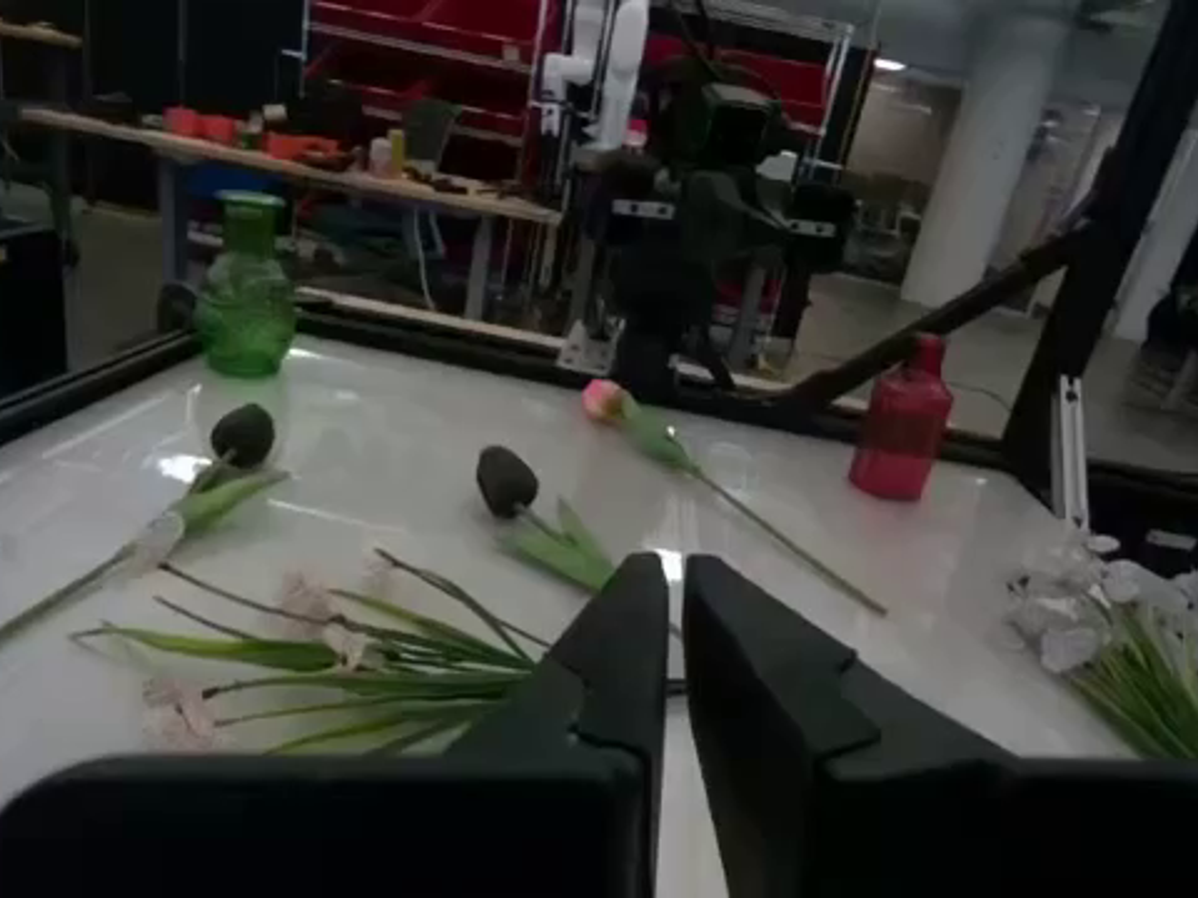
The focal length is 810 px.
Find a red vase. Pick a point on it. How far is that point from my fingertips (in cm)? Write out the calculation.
Where the fingertips would meet: at (681, 597), depth ≈ 11.0 cm
Red vase: at (909, 410), depth ≈ 61.7 cm
Ahead = object depth - fingertip depth = 61.7 - 11.0 = 50.7 cm
Right of the fingertips ≈ 22.1 cm
Down from the fingertips ≈ -5.4 cm
Total distance = √(ahead² + right² + down²) = √(50.7² + 22.1² + (-5.4)²) = 55.6 cm
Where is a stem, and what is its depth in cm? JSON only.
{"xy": [827, 572], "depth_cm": 51.2}
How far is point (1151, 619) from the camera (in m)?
0.44
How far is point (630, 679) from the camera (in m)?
0.07
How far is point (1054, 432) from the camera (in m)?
0.71
